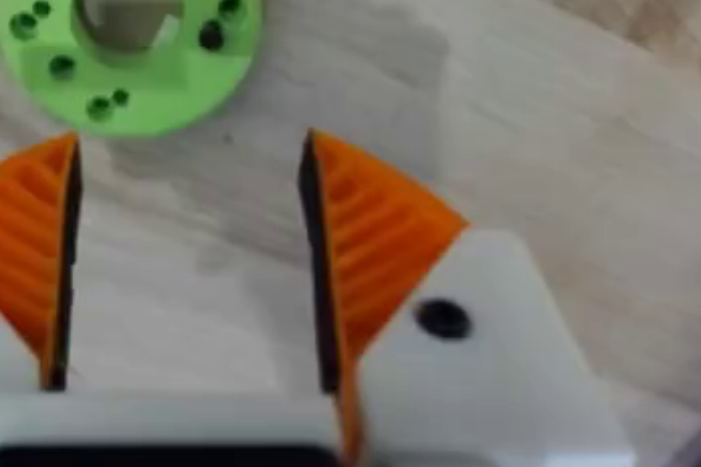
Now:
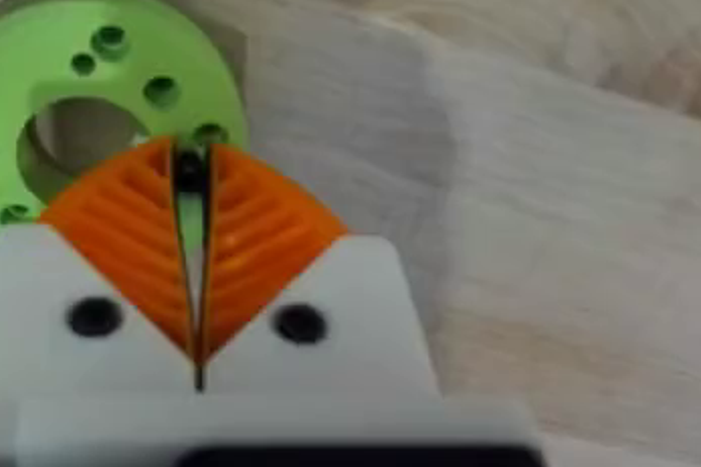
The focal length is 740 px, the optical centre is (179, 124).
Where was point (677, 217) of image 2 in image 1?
[618, 133]
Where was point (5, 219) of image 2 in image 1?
[53, 68]
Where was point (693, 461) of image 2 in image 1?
[627, 380]
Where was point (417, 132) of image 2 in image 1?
[403, 33]
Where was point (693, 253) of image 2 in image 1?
[631, 170]
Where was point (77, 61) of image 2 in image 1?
out of view
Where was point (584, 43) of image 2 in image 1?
out of view
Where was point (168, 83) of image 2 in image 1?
out of view
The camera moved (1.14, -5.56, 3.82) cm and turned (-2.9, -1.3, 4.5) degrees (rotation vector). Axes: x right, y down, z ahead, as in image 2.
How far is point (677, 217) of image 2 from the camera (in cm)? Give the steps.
In image 1: (618, 133)
Lens distortion: small
Corrected for the turn = (618, 133) rotated by (2.9, 1.3, -4.5) degrees = (640, 60)
Parallax in y = 60 - 217 = -157 px
Pixels from centre = 60 - 124 = -64 px
Depth = (focal length * move down - pixels from centre * move ahead) / parallax = (740 * (-5.56) - (-64) * 3.82) / (-157) = (-4114.4 - (-244.48)) / (-157) = -3869.92 / (-157) = 24.6 cm
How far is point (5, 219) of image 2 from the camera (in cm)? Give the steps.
In image 1: (53, 68)
Lens distortion: small
Corrected for the turn = (53, 68) rotated by (2.9, 1.3, -4.5) degrees = (64, 40)
Parallax in y = 40 - 219 = -179 px
Pixels from centre = 40 - 124 = -84 px
Depth = (focal length * move down - pixels from centre * move ahead) / parallax = (740 * (-5.56) - (-84) * 3.82) / (-179) = (-4114.4 - (-320.88)) / (-179) = -3793.52 / (-179) = 21.2 cm
